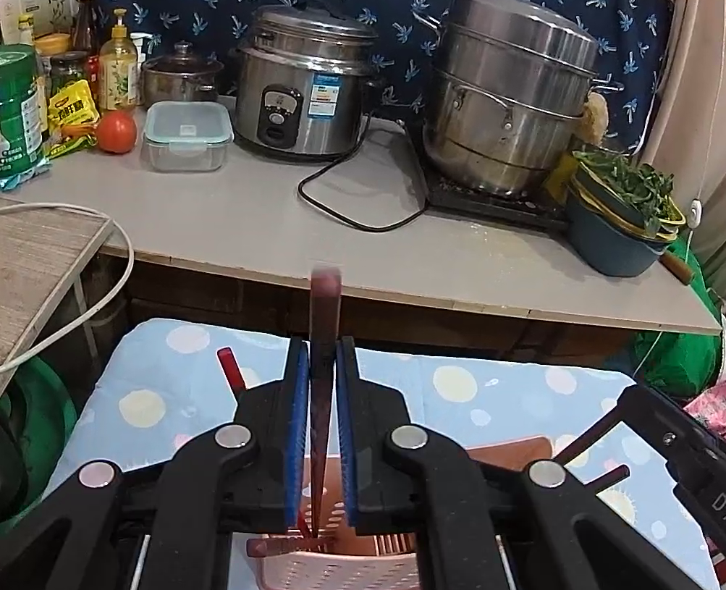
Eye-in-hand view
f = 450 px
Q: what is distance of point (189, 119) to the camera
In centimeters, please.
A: Around 67.4 cm
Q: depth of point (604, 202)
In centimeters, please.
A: Around 65.4 cm
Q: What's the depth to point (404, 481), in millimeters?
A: Around 77 mm
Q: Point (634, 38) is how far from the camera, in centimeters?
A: Around 80.0 cm
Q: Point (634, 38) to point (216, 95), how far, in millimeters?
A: Around 1008 mm
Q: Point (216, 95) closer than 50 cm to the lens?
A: No
